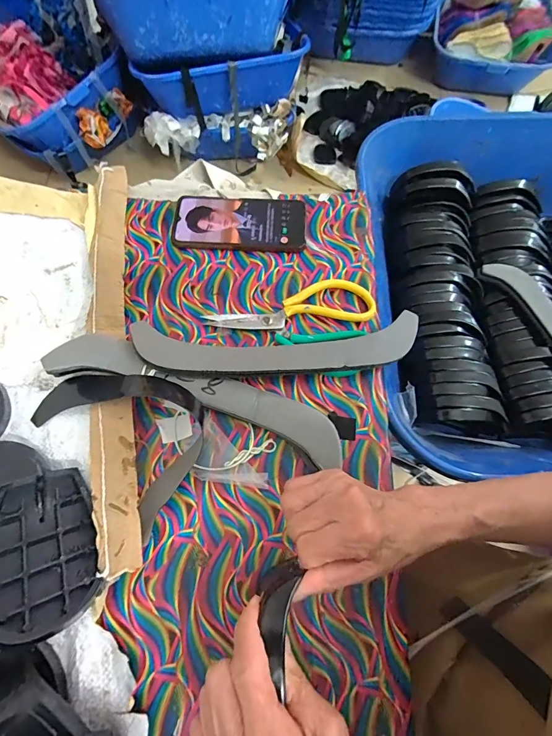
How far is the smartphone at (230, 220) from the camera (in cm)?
44.9
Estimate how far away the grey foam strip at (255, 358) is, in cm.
37.0
